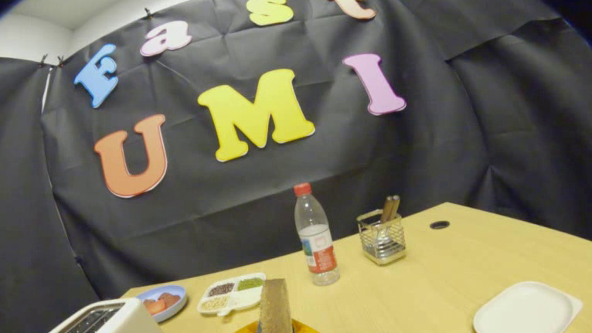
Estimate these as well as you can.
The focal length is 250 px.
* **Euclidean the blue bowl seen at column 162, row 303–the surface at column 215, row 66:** 36.3 in
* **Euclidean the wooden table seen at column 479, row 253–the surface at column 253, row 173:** 28.1 in
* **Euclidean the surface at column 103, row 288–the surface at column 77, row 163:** 23.1 in
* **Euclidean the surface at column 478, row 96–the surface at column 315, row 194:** 33.6 in
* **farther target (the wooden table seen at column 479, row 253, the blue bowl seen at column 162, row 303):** The blue bowl
